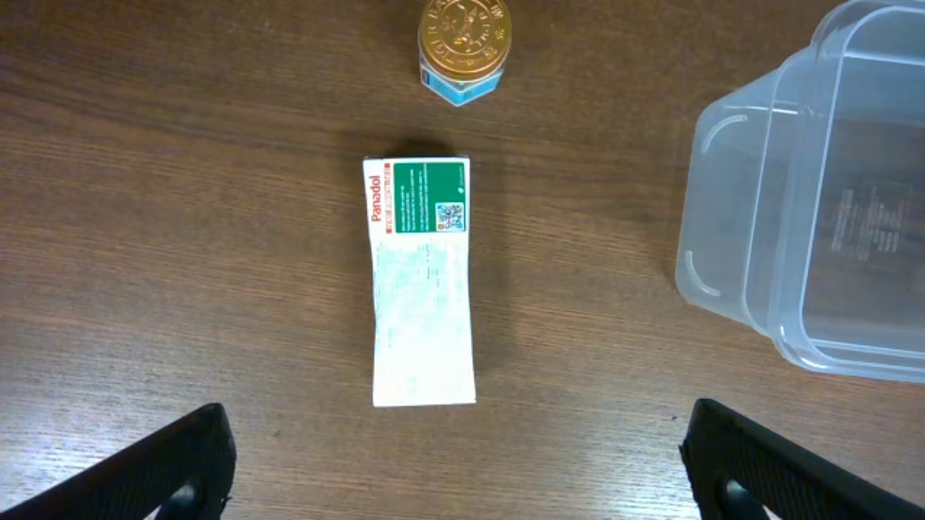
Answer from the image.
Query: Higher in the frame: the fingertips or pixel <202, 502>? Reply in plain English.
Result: The fingertips are higher in the frame.
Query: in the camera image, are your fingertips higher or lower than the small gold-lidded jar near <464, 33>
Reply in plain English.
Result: The fingertips are lower in the camera image.
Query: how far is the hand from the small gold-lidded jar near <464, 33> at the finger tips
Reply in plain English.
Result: The gap between the jaw tips and the small gold-lidded jar near <464, 33> is about 16.6 cm.
